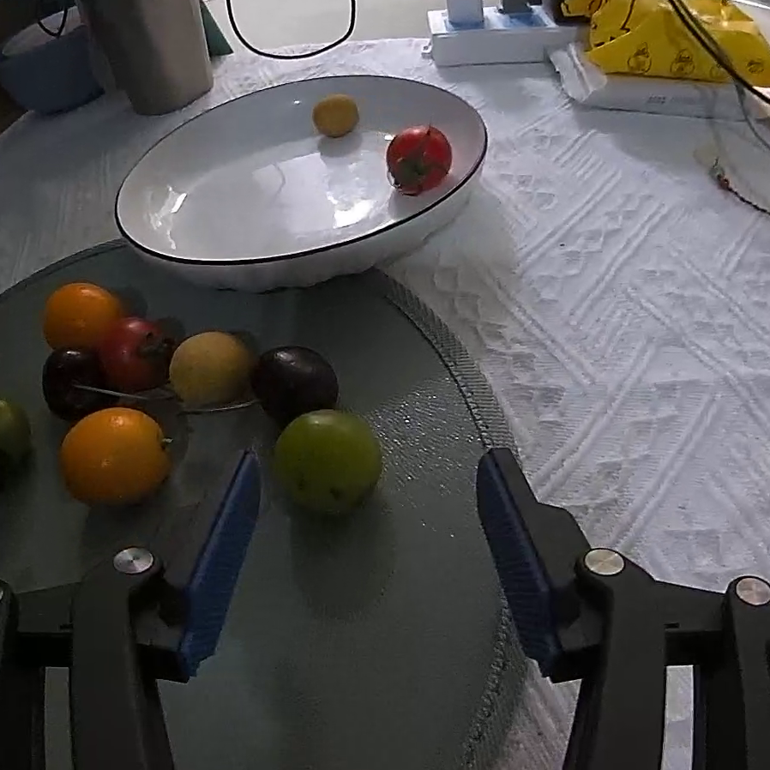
Set the gripper width for the red tomato seen at 419,153: how wide is it (metres)? Number only.

0.029

How far is the red tomato seen at 419,153 from the yellow bag seen at 639,33 (metres)? Number only.

0.167

